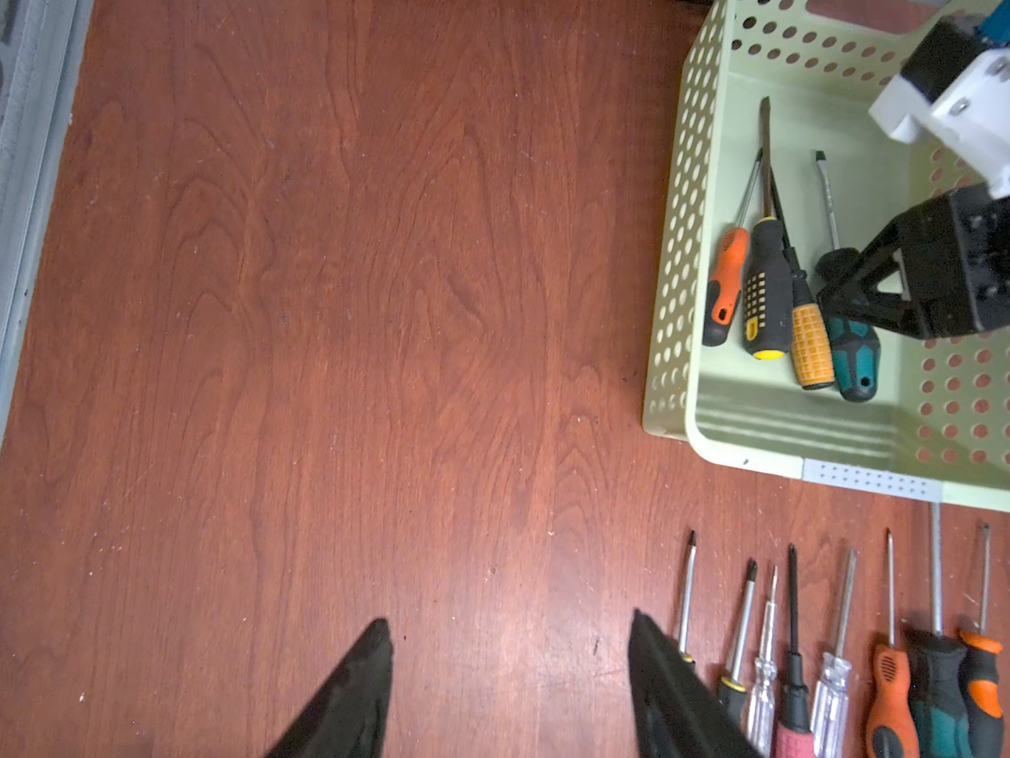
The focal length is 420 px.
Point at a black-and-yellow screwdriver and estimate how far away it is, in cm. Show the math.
Position in the image: (765, 272)
Edges: (767, 98), (767, 359)
Apparent size = 359 - 98 = 261 px
Actual size ~ 19.9 cm
Depth = focal length * actual size / apparent size = 420 * 19.9 / 261 = 32.0 cm
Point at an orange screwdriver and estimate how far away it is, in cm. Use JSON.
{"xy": [727, 275], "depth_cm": 29.8}
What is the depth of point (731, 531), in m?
0.30
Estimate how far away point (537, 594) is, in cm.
28.5
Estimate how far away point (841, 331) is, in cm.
29.6
